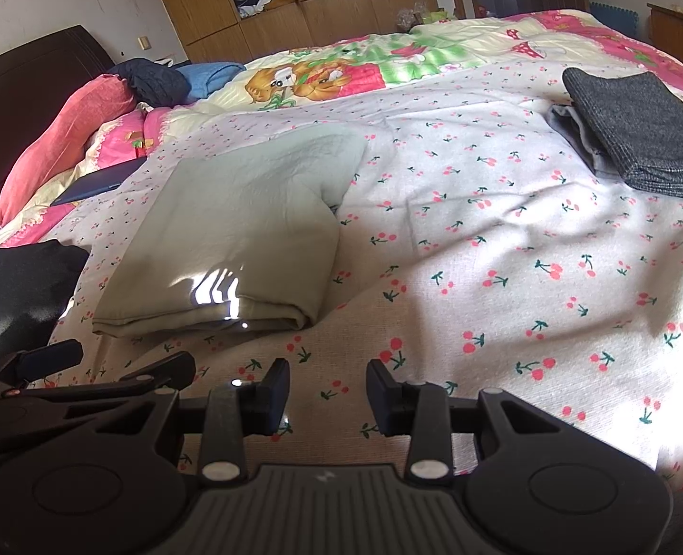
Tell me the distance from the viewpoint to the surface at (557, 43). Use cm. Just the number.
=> 53.1
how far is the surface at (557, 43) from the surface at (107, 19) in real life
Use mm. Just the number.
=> 1923
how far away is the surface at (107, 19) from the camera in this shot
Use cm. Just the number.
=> 112.3
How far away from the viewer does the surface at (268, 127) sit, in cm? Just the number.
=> 44.7
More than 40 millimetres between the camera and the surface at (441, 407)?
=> yes
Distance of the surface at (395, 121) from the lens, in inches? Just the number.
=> 14.5
